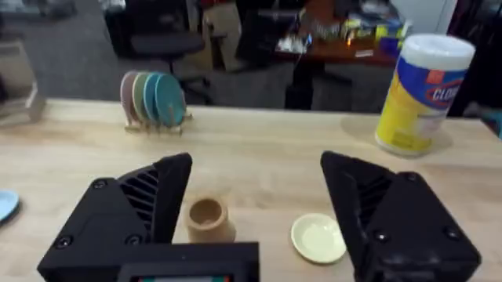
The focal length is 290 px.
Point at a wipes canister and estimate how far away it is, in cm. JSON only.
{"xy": [423, 94], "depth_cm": 49.4}
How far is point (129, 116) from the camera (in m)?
0.600
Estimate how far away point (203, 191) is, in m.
0.494
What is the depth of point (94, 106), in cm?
72.7
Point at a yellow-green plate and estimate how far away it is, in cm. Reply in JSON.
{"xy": [319, 236], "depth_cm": 41.7}
